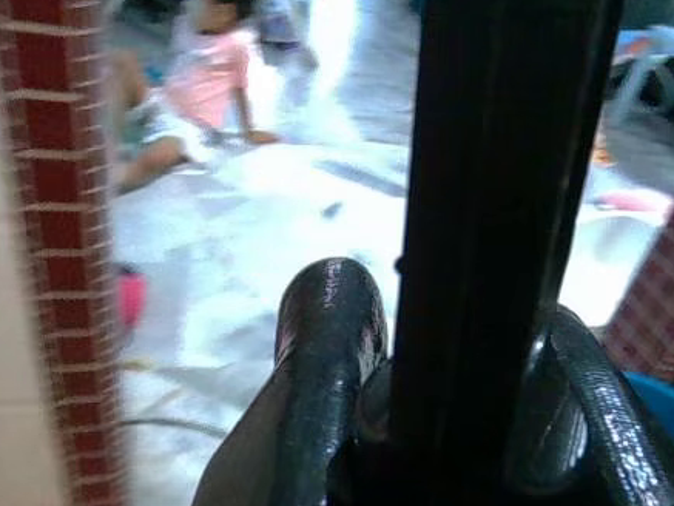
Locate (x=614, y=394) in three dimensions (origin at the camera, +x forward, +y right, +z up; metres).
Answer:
(0.063, 0.029, -0.015)

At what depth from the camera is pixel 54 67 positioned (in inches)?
20.57

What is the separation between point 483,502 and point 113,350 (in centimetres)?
72.0

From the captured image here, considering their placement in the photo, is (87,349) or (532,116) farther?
(87,349)

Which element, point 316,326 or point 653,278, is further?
point 653,278

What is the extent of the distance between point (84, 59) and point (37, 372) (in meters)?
0.38

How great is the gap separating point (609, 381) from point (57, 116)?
560 millimetres

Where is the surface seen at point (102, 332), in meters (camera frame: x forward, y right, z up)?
(0.695, -0.252, -0.087)

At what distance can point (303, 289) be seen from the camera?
0.10 metres

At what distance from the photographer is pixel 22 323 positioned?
68.1 cm

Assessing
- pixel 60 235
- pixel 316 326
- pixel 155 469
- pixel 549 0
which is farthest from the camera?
pixel 155 469

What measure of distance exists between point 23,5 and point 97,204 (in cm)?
17.4

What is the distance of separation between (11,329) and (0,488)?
11.73 inches

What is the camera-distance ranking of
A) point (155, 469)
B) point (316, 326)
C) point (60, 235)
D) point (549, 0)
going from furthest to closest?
point (155, 469) → point (60, 235) → point (316, 326) → point (549, 0)

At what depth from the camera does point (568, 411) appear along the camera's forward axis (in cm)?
5.8

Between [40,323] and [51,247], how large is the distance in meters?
0.11

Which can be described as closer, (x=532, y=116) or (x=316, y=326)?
(x=532, y=116)

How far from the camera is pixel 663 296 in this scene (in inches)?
39.20

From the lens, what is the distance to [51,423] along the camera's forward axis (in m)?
0.78

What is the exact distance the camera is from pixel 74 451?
0.81 m

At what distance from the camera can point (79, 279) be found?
0.65 meters

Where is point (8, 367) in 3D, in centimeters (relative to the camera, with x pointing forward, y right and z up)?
(71.7, -36.3, -12.9)

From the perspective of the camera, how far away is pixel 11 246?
62.2cm
